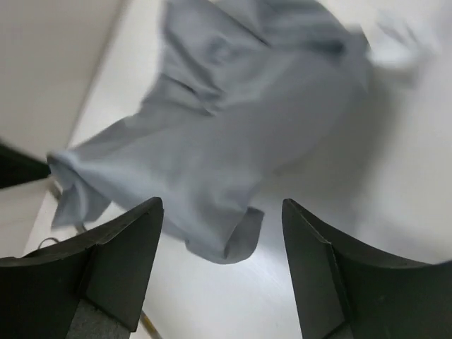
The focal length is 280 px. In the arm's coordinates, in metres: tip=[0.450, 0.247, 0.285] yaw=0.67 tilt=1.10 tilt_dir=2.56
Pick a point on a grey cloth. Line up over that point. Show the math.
Grey cloth: at (256, 63)
Where the gripper would land: (333, 205)
Gap right in the picture: about -0.096 m
Gap up in the picture: about 0.215 m
Picture right, in the arm's axes = (cos(yaw), sin(yaw)) = (cos(0.67), sin(0.67)) = (0.784, 0.621)
Picture up, in the arm's axes = (-sin(yaw), cos(yaw)) = (-0.621, 0.784)
Move = gap right * picture right + gap up * picture up = -0.096 * (0.784, 0.621) + 0.215 * (-0.621, 0.784) = (-0.209, 0.109) m
Goal = tip + move = (0.450, 0.247) + (-0.209, 0.109) = (0.241, 0.356) m
Distance to move = sqrt((-0.209)^2 + 0.109^2) = 0.236 m
Lined up before the move (within 0.02 m)? 0.236 >= 0.02, so no
